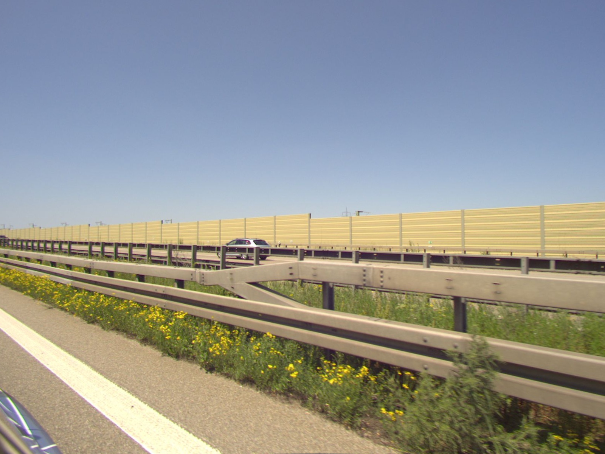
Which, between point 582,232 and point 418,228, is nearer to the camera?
point 582,232

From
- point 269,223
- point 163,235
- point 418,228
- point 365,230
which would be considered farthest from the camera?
point 163,235

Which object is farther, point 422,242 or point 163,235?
point 163,235

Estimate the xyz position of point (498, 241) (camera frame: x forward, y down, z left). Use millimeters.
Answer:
(24940, 919, -13207)

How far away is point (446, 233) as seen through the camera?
27409mm

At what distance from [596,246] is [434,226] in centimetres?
994

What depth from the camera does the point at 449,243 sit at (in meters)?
27.3

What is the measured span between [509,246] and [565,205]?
4.00 metres

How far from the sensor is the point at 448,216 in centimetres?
2734

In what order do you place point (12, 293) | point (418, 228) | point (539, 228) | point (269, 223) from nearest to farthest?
point (12, 293) < point (539, 228) < point (418, 228) < point (269, 223)

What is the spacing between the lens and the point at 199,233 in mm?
50222

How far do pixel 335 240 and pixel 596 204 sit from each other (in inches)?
768

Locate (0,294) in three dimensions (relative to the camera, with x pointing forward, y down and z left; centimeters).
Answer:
(975, 163, 754)

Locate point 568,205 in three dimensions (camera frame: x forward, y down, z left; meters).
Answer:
(22.22, -1.26, -16.12)

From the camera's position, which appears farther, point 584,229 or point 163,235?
point 163,235

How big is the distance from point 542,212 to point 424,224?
7958mm

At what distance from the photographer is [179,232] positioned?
2120 inches

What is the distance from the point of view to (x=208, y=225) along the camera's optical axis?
48.7 meters

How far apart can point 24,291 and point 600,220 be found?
1052 inches

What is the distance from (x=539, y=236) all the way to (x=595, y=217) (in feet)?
10.2

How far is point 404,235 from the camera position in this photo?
1173 inches

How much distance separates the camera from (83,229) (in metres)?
79.7

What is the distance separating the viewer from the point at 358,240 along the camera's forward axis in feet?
108
